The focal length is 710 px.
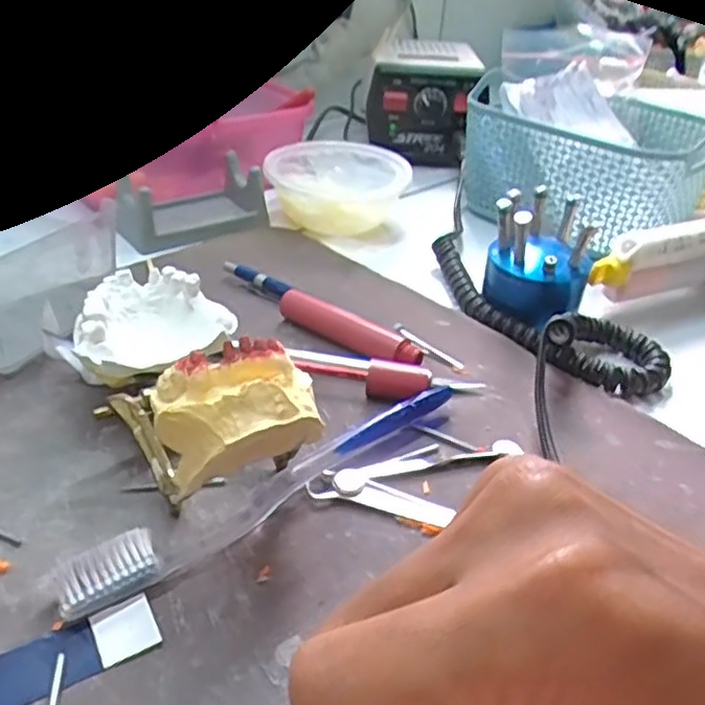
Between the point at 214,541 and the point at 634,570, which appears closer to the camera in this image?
the point at 634,570

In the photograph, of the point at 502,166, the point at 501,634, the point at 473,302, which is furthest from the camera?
the point at 502,166

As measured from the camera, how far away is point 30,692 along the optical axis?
218 millimetres

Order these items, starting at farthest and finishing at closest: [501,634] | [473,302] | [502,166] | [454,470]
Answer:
1. [502,166]
2. [473,302]
3. [454,470]
4. [501,634]

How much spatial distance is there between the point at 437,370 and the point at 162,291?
5.73 inches

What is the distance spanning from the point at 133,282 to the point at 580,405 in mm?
230

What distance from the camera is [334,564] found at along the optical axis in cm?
26.6

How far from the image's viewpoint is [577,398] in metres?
0.36

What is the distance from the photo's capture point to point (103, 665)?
22.7 cm

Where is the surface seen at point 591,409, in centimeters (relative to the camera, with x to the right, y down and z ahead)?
(11.9, 2.8, 35.3)

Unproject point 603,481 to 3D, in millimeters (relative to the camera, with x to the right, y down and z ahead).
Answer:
(112, 58, 318)

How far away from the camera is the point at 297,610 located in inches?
9.78

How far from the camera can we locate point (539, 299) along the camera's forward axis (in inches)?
16.15

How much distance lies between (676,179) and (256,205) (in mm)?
278

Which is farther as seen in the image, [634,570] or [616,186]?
[616,186]

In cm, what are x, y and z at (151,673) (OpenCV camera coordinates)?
(-6.4, 10.2, 22.7)

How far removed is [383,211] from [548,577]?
40.6 cm

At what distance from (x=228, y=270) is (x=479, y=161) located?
0.680 feet

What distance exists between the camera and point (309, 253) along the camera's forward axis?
47.1cm

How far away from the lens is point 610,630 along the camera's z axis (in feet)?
0.37

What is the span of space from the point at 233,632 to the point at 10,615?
0.08m

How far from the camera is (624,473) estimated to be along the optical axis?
318mm
